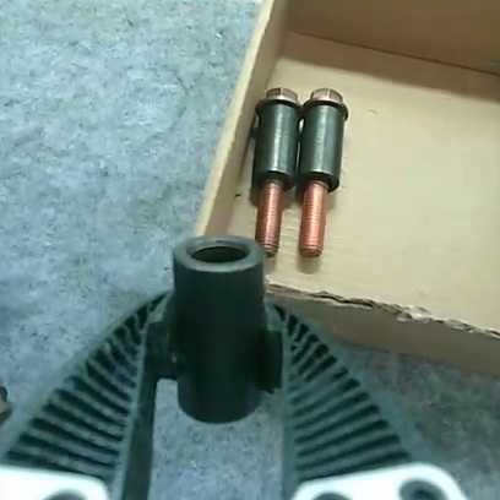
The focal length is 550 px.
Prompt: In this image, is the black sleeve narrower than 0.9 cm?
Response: No.

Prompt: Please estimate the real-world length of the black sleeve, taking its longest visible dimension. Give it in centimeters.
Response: ~3.8 cm.

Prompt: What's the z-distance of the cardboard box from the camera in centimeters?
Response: ~17.6 cm.

